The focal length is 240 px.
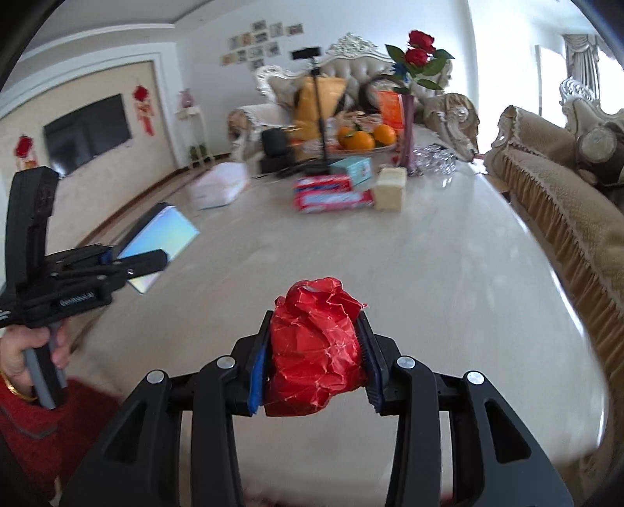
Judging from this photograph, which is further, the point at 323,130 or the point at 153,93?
the point at 153,93

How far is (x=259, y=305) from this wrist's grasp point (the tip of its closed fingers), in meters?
0.14

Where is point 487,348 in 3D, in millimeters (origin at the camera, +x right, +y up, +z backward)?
(160, -86, -169)

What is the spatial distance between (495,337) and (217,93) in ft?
12.24

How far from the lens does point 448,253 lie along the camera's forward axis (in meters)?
0.28

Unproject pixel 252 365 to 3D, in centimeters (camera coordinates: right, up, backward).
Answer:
(-2.2, -3.8, -7.6)

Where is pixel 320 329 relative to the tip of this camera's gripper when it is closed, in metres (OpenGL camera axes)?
(0.001, 0.008, 0.037)

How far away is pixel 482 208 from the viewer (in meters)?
0.37

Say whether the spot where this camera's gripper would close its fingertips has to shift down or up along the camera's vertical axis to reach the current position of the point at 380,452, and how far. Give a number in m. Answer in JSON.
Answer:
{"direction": "down", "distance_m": 0.104}

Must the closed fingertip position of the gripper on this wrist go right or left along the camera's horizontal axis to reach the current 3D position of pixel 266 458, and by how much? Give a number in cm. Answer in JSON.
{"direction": "left", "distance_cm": 3.8}

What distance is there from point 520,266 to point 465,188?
0.889 feet

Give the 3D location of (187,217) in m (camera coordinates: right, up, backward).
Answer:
(-0.299, 0.093, -0.494)

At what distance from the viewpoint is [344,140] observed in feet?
1.95

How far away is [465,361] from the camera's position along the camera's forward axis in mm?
167

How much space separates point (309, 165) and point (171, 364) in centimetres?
53.5

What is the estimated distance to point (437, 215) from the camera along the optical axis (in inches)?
14.30

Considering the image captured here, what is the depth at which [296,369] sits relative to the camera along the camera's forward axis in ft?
0.27

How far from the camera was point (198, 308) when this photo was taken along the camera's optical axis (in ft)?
0.86

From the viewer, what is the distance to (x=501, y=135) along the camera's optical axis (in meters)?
0.96

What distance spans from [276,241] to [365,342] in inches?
11.14

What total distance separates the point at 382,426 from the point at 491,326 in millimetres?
147

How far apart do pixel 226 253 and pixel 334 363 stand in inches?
12.08

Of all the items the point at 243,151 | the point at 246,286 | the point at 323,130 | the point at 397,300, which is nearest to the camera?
the point at 397,300

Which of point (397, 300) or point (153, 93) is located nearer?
point (397, 300)

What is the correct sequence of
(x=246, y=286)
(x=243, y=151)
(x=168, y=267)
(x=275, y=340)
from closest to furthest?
(x=275, y=340) → (x=246, y=286) → (x=168, y=267) → (x=243, y=151)

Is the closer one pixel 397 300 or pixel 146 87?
pixel 397 300

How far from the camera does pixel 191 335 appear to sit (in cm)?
23.0
